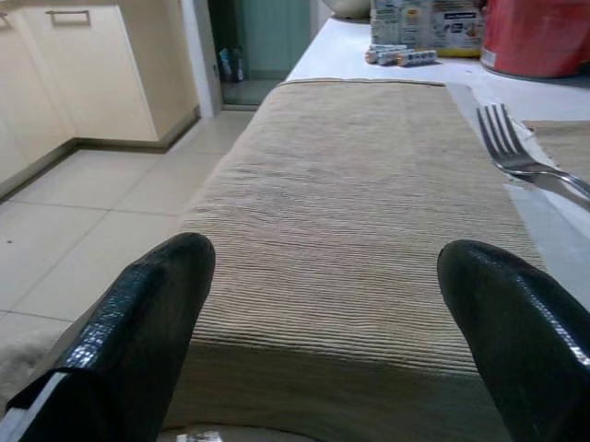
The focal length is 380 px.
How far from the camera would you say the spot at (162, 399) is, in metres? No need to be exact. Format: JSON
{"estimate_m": 0.07}

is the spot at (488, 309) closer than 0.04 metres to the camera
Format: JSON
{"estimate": false}

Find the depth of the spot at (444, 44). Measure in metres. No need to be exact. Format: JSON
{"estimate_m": 0.44}

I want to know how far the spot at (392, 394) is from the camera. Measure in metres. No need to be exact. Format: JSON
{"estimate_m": 0.14}

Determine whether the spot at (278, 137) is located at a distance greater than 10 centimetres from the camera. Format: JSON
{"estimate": true}

